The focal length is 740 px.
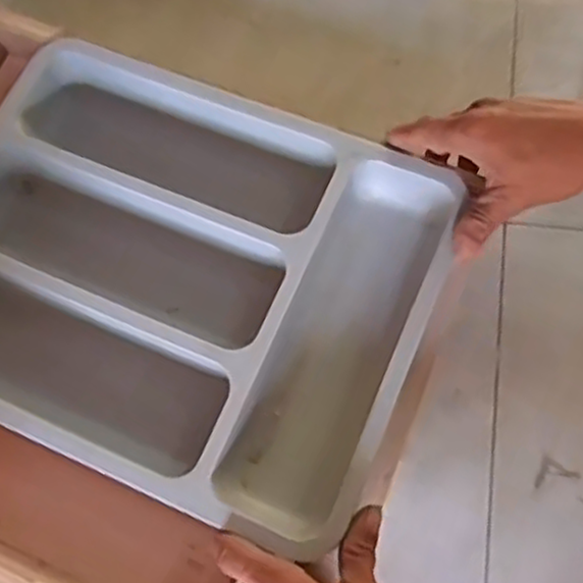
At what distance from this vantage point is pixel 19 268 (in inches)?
21.06

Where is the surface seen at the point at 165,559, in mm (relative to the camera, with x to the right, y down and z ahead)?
(-84, 179, 518)

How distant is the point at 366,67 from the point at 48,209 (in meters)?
0.29

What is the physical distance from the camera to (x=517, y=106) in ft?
1.52

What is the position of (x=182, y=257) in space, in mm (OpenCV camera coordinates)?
(-83, -27, 574)

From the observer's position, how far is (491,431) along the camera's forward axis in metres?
0.53

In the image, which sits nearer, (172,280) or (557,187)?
(557,187)

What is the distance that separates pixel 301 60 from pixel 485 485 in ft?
1.25

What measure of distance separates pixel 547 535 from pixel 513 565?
0.03 m

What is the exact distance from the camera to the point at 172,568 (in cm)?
51.4

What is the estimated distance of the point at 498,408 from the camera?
1.753ft

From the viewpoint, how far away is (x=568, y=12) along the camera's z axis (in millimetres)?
636

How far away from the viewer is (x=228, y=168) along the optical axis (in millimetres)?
613

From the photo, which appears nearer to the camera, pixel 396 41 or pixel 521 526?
pixel 521 526

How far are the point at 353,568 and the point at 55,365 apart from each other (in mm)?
256

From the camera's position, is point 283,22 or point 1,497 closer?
point 1,497

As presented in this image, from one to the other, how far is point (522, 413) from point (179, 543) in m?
0.26

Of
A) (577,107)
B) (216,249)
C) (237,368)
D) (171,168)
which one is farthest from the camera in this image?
(171,168)

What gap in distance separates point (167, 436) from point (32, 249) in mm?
189

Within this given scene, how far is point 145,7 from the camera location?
681 mm

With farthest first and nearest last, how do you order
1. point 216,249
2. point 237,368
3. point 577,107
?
point 216,249 > point 237,368 > point 577,107

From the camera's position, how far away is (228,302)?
557mm

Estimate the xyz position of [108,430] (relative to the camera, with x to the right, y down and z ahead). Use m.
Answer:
(-0.128, 0.097, 0.535)
